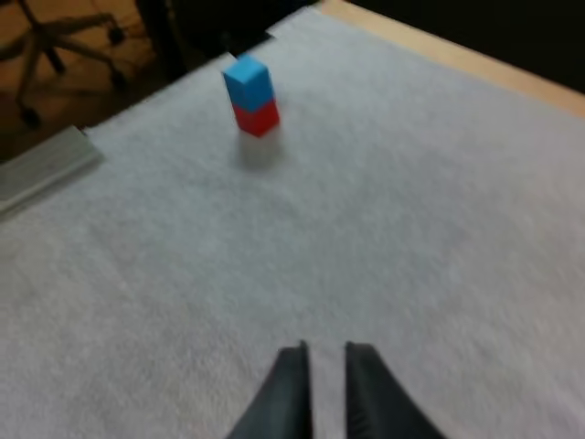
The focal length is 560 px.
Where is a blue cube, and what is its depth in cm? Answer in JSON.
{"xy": [249, 84], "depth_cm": 61.9}
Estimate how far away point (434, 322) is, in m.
0.474
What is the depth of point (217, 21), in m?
1.917
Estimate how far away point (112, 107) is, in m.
2.093
